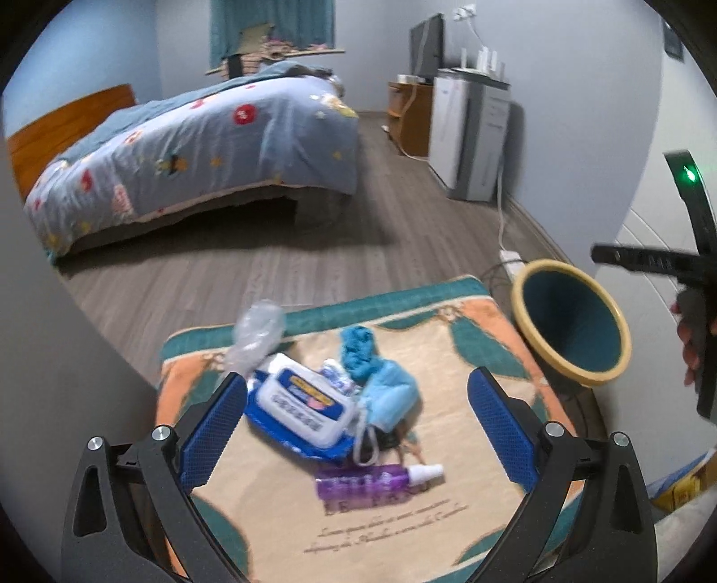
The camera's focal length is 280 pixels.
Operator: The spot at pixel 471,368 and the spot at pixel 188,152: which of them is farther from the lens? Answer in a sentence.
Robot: Looking at the spot at pixel 471,368 and the spot at pixel 188,152, the one further back is the spot at pixel 188,152.
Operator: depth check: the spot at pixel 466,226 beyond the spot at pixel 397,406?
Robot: yes
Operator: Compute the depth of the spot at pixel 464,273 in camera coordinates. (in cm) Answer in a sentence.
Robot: Looking through the camera, the spot at pixel 464,273 is about 81.2cm away.
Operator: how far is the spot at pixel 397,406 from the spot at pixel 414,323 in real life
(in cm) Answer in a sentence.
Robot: distance from the spot at pixel 414,323 to the spot at pixel 397,406 is roughly 13.5cm
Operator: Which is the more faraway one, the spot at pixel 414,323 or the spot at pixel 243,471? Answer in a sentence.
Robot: Out of the spot at pixel 414,323 and the spot at pixel 243,471, the one further from the camera is the spot at pixel 414,323.
